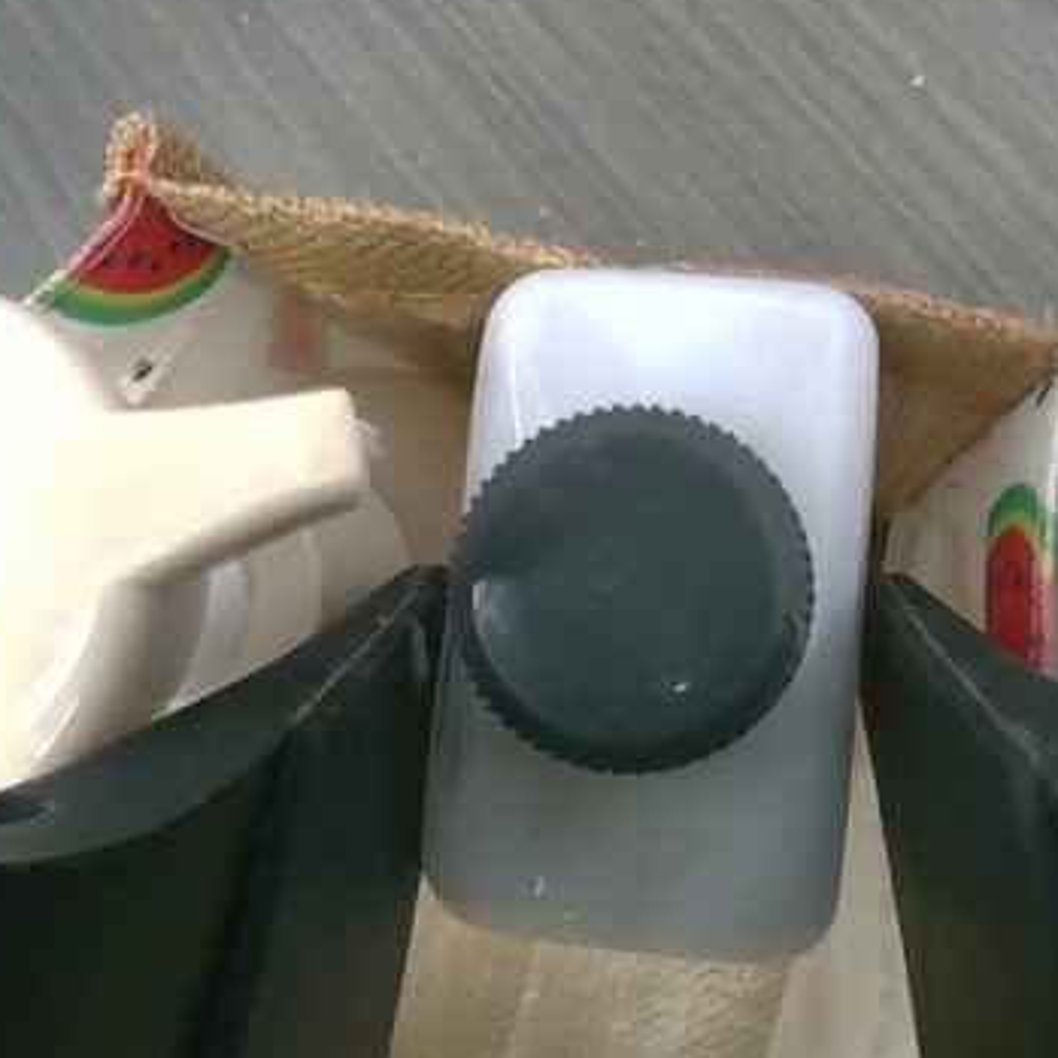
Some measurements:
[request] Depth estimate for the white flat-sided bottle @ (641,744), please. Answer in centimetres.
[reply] Estimated at 11.1 centimeters.
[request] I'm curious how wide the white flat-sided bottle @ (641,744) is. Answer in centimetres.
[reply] That'd be about 4.3 centimeters.
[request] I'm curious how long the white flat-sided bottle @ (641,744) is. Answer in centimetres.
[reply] 7.3 centimeters, roughly.
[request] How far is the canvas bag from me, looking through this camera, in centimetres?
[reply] That's 27.5 centimeters.
